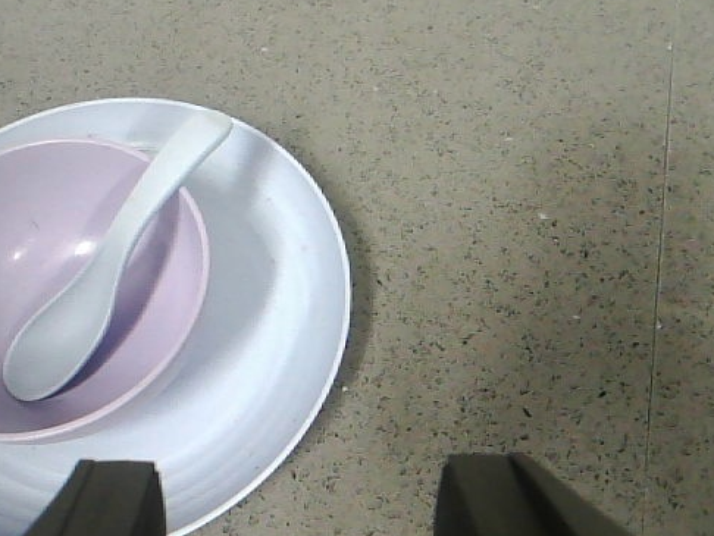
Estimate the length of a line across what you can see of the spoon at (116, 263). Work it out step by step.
Real size ≈ 15.1 cm
Opposite edges: (14, 396), (229, 119)
Size in pixels = √((229 - 14)² + (396 - 119)²) = 351 px
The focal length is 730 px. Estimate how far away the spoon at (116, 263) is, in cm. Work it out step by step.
Depth = focal length × real size / size in pixels = 730 × 15.1 / 351 = 31.4 cm
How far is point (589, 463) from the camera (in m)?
0.303
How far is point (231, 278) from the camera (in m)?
0.344
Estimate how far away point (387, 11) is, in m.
0.432
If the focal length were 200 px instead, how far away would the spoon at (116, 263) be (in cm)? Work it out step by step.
Depth = focal length × real size / size in pixels = 200 × 15.1 / 351 = 8.6 cm
